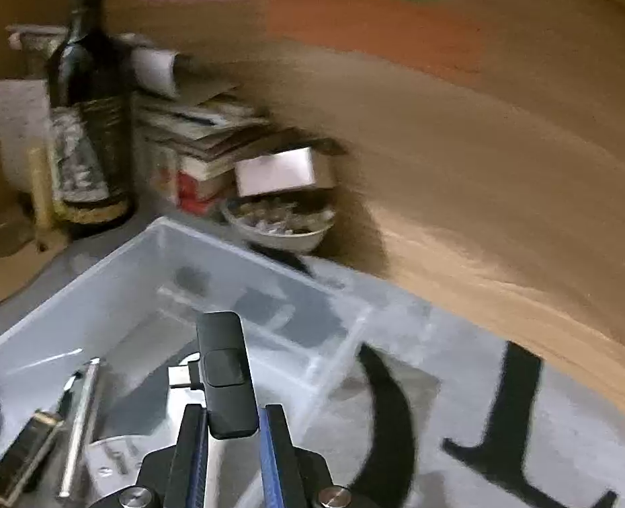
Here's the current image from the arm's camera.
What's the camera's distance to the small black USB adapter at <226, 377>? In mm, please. Approx. 129 millimetres.
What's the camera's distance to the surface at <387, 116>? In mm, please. Approx. 379 millimetres.
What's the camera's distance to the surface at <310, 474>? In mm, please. Approx. 87 millimetres.
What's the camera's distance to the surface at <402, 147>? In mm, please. Approx. 387 millimetres.
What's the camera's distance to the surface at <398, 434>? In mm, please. Approx. 263 millimetres.
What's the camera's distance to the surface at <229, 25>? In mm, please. Approx. 396 millimetres.
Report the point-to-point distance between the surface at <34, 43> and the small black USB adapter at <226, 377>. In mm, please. Approx. 410 millimetres.
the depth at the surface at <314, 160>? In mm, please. Approx. 373 millimetres.
